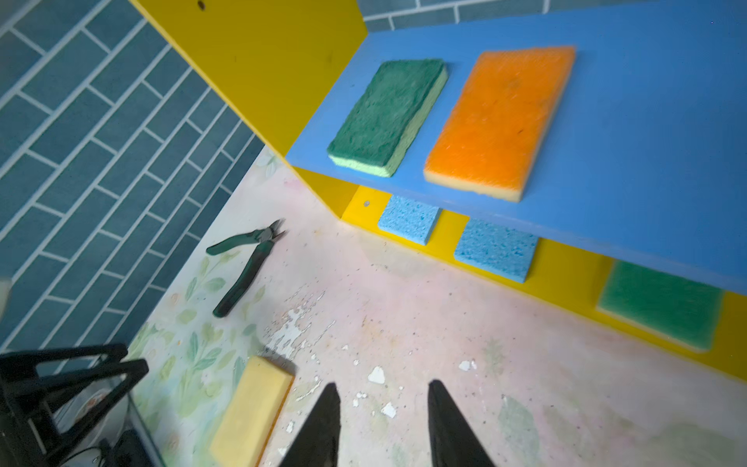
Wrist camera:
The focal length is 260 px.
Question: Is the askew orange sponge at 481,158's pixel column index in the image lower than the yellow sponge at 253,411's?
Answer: no

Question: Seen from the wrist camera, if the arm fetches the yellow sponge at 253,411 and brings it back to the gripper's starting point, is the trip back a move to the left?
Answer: no

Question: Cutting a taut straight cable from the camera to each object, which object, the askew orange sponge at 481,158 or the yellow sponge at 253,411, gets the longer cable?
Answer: the yellow sponge

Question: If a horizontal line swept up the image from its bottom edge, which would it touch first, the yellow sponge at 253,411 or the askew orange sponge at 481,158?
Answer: the yellow sponge

